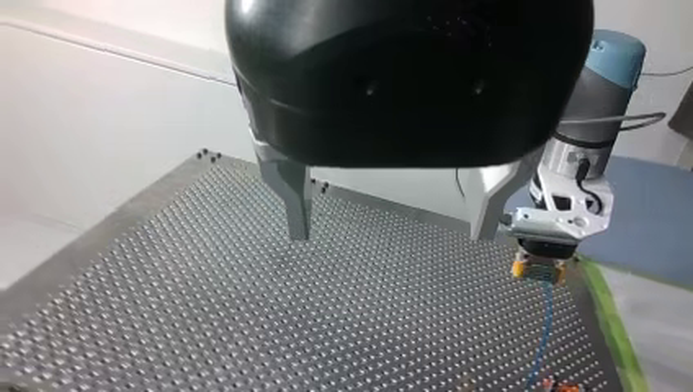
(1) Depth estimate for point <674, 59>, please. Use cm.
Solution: about 141.9 cm
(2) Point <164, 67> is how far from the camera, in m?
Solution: about 1.508 m
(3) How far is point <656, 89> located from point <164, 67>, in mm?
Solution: about 1462 mm
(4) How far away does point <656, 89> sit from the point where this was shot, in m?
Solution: about 1.460 m
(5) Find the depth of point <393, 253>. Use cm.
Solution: about 86.5 cm
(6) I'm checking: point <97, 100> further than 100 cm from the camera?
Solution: yep
